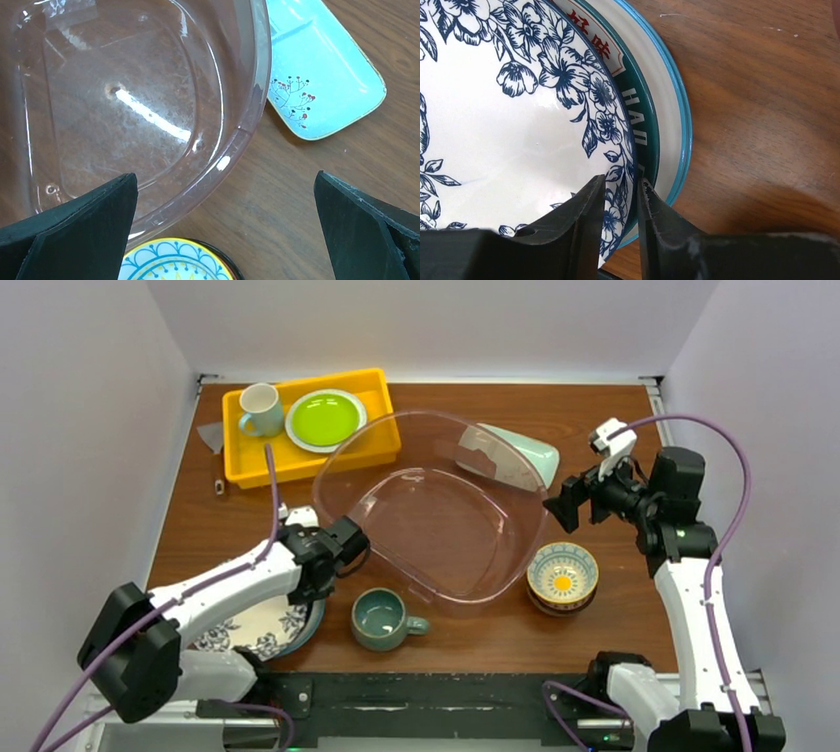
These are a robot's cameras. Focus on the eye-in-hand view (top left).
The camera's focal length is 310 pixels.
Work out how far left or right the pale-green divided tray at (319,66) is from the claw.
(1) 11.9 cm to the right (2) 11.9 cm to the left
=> 1
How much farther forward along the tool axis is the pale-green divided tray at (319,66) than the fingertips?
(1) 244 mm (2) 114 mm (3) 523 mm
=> 1
